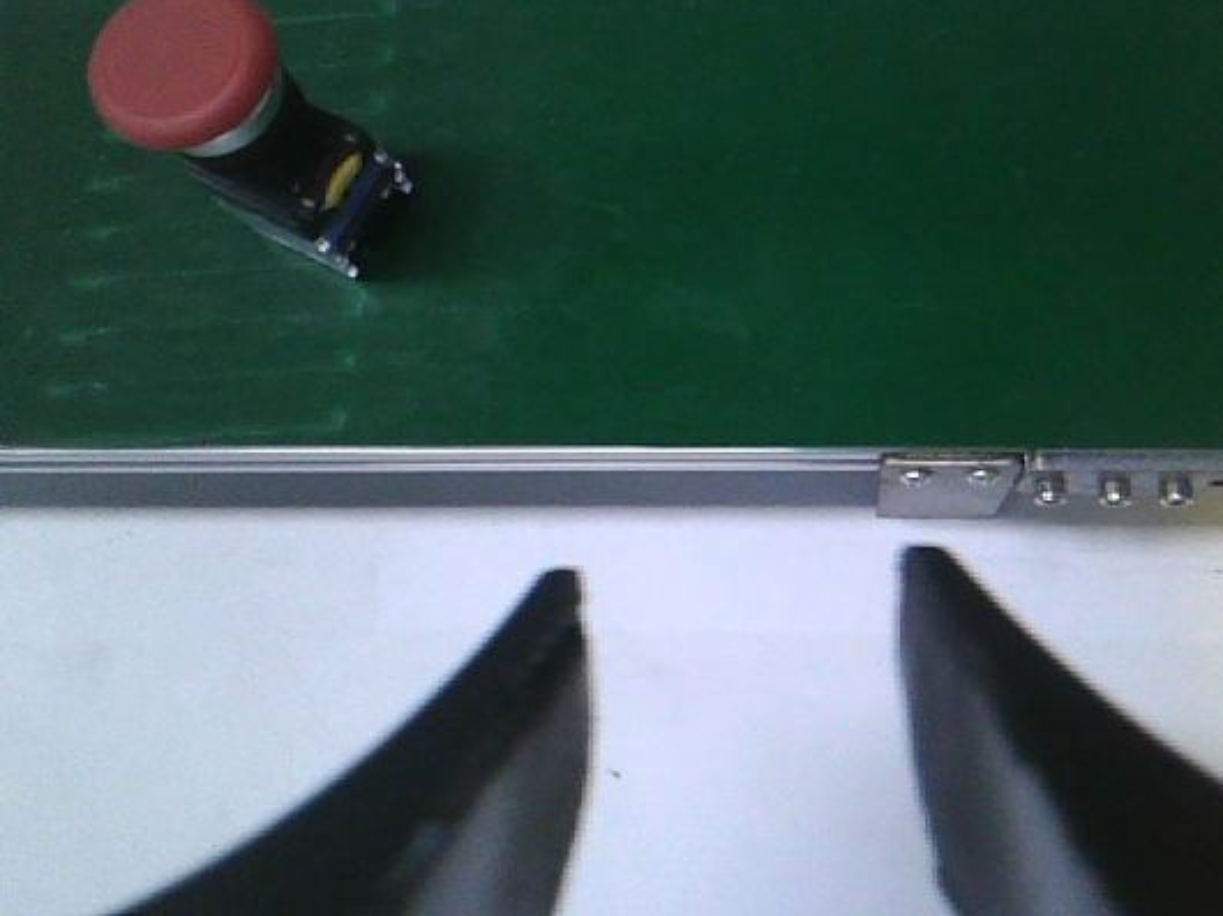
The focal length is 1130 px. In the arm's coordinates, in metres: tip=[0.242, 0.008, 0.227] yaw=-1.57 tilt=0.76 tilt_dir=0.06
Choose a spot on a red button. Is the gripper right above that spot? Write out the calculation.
Red button: pixel (181, 63)
Spot straight below the gripper: (809, 754)
Error right in the picture: about -0.111 m
Error up in the picture: about 0.120 m
Picture right, in the arm's axes = (cos(yaw), sin(yaw)) = (cos(-1.57), sin(-1.57)) = (0.001, -1.000)
Picture up, in the arm's axes = (-sin(yaw), cos(yaw)) = (1.000, 0.001)
Move = error right * picture right + error up * picture up = -0.111 * (0.001, -1.000) + 0.120 * (1.000, 0.001) = (0.120, 0.111) m
New position = tip + move = (0.242, 0.008) + (0.120, 0.111) = (0.362, 0.119) m
Distance to move = sqrt(0.120^2 + 0.111^2) = 0.163 m
Lined up (within 0.02 m)? 0.163 >= 0.02, so no
